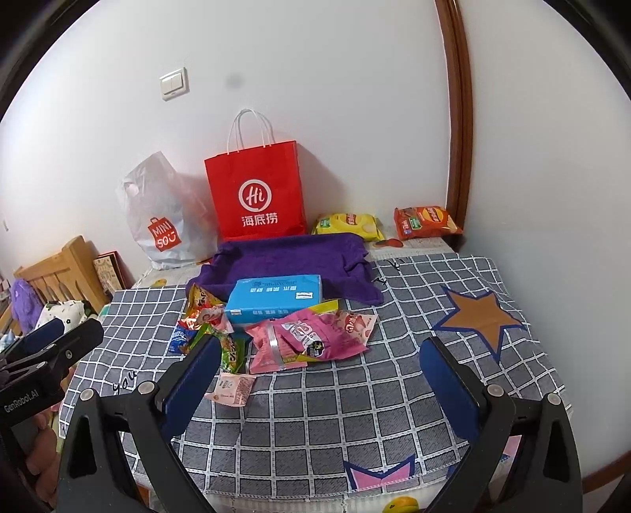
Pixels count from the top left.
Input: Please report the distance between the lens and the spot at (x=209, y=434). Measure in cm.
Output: 23.5
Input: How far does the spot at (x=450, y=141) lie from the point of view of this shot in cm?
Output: 58.6
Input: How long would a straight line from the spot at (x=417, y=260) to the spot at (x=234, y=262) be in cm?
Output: 45.0
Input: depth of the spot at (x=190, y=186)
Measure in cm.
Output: 63.2
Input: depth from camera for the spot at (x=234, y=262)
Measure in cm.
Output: 60.0
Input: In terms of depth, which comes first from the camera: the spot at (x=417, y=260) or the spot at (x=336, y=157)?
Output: spot at (x=417, y=260)
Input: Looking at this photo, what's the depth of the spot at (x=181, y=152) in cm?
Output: 57.2
